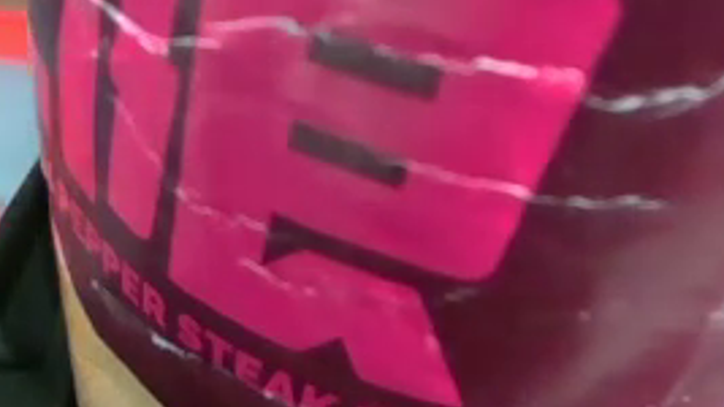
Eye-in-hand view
- d(the spot at column 660, row 188, the spot at column 665, row 316) (cm): 1.1
- the spot at column 698, row 191 to the spot at column 370, row 118 dist (cm): 1.8
- depth of the spot at column 324, row 383 (cm): 6.1
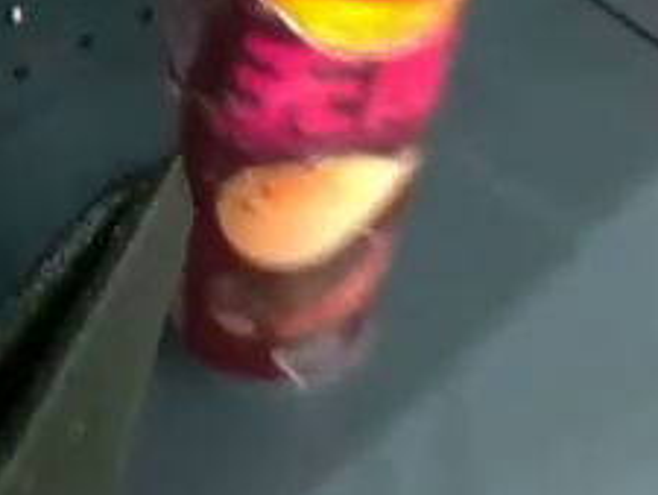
- d(the spot at column 636, row 464, the spot at column 530, row 338) (cm): 5.5
- the spot at column 627, row 136 to the spot at column 367, row 382 dist (cm): 16.6
- depth of the spot at column 618, row 402 (cm): 30.7
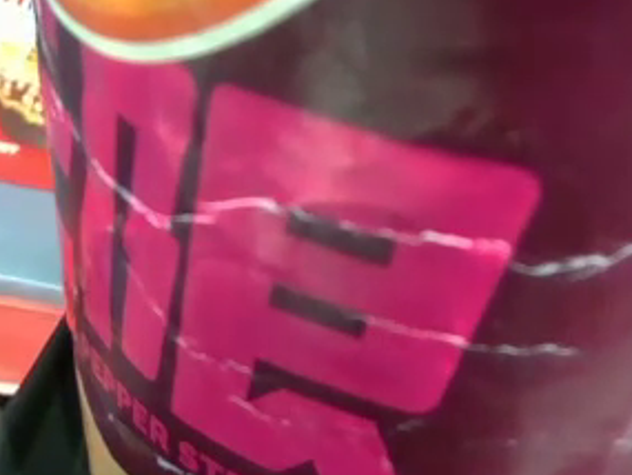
- d(the spot at column 27, row 140, the spot at column 256, row 234) (cm): 27.5
- the spot at column 32, row 409 to the spot at column 502, row 81 dist (cm): 7.3
- depth of the spot at column 247, row 123 (cm): 4.5
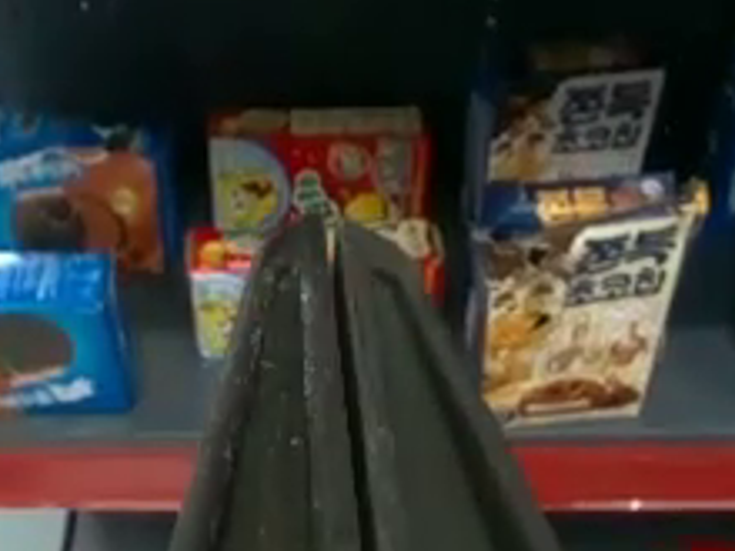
- d(the spot at column 442, row 5, the spot at column 178, row 81) (cm): 20.2
- the spot at column 75, row 345 to the spot at column 28, row 472 dist (cm): 9.6
- depth of the spot at column 713, row 95 (cm): 84.2
